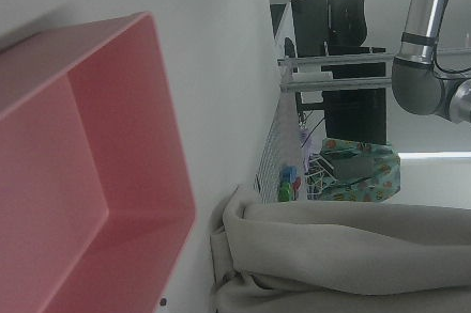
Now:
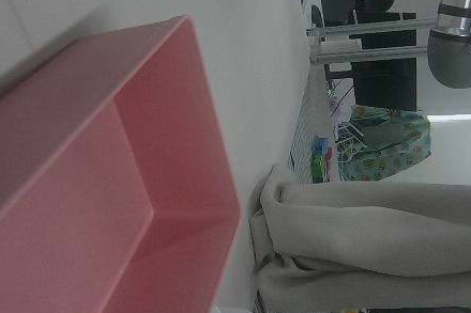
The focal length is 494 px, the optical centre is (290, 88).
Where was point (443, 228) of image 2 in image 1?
[400, 245]
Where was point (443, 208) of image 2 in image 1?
[401, 227]
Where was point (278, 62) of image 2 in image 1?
[247, 85]
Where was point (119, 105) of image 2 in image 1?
[77, 96]
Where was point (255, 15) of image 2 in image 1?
[224, 36]
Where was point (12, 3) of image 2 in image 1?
out of view
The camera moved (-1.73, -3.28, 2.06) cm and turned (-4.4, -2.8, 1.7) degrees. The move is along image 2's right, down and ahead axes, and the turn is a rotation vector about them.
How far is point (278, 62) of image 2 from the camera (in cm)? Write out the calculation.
Match in image 1: (247, 85)
Lens distortion: small
With the camera's turn undone = (247, 85) rotated by (4.4, 2.8, -1.7) degrees = (271, 48)
Disparity in y = 48 - 62 = -14 px
Pixels from centre = 48 - 88 = -40 px
Depth = (focal length · move down - pixels from centre · move ahead) / disparity = (494 · (-3.28) - (-40) · 2.06) / (-14) = (-1620.32 - (-82.4)) / (-14) = -1537.92 / (-14) = 109.9 cm
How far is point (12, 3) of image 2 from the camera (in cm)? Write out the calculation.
Match in image 1: out of view, so can't triangulate
Depth ≈ 30.9 cm
